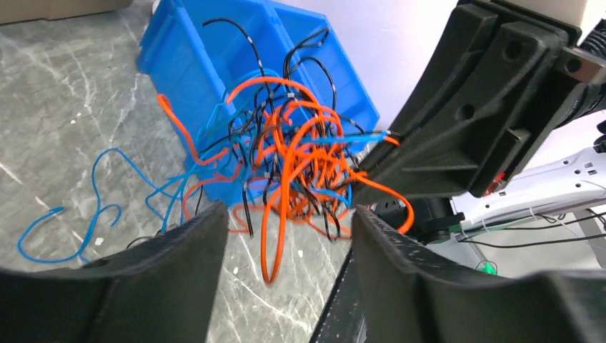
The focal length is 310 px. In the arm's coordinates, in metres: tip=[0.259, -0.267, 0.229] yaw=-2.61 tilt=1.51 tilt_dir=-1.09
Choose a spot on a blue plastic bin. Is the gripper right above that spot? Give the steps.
Blue plastic bin: at (194, 58)
Going straight down, the gripper lands at: (145, 292)
Offset right in the image ≈ -0.043 m (as if seen from straight overhead; perspective puts the point's pixel right of the landing spot)
Offset up in the image ≈ 0.197 m
Image right, in the arm's axes = (cos(yaw), sin(yaw)) = (cos(-2.61), sin(-2.61)) = (-0.862, -0.507)
Image up, in the arm's axes = (-sin(yaw), cos(yaw)) = (0.507, -0.862)
Move = offset right × image right + offset up × image up = -0.043 × (-0.862, -0.507) + 0.197 × (0.507, -0.862) = (0.137, -0.148) m
New position = tip + move = (0.259, -0.267) + (0.137, -0.148) = (0.396, -0.415) m
Distance to move = √(0.137² + (-0.148)²) = 0.202 m
Lined up (within 0.02 m)? 0.202 ≥ 0.02, so no
